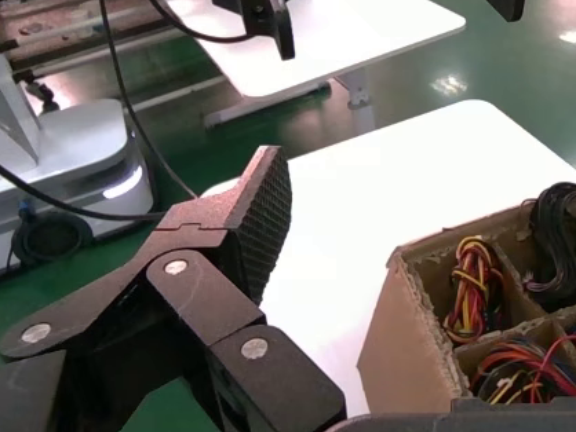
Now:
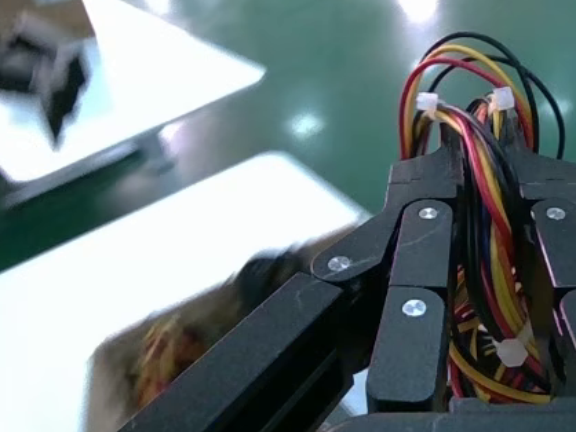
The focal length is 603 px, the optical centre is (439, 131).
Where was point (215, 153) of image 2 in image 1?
[388, 98]
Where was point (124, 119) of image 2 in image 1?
[336, 50]
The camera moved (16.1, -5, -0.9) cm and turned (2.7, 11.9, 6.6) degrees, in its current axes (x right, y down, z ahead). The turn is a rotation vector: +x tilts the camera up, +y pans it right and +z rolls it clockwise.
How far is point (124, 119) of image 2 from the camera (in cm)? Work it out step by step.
Same point in image 1: (336, 50)
Lens distortion: small
With the camera's turn undone = (336, 50) rotated by (-2.7, -11.9, -6.6) degrees = (194, 95)
Shift in x = 194 - 124 = 70 px
Pixels from centre = 194 - 439 = -245 px
Depth = (focal length · move right - pixels from centre · move ahead) / shift = (603 · 16.1 - (-245) · (-0.9)) / 70 = (9708.3 - 220.5) / 70 = 9487.8 / 70 = 135.5 cm
